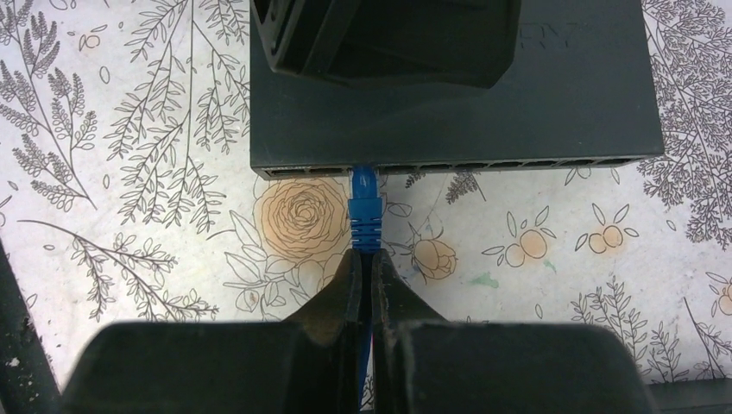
Along the viewing direction, how far away is the surface at (70, 247)? Give it in mm.

Looks like 149 mm.

How far are the surface at (482, 96) and the surface at (188, 178) from each other? Give it in mm.

The distance is about 123 mm.

How far does the camera sit from the surface at (113, 241)? Give it in mm.

150 mm or so.

farther from camera: the surface at (708, 233) than the surface at (482, 96)? Write 1 for yes and 0 for no.

1

What's the camera depth reading for the surface at (290, 89)? Give it in mm.

I'd estimate 137 mm.

How far off is the surface at (267, 161) from whoever took this picture? Give it in mm.

It's 132 mm away.

I want to know how far the surface at (290, 89) is from the surface at (70, 247). Give it in mm.

About 110 mm apart.

Does the surface at (188, 178) lie beyond 300 mm of the camera? Write 1 for yes and 0 for no.

0

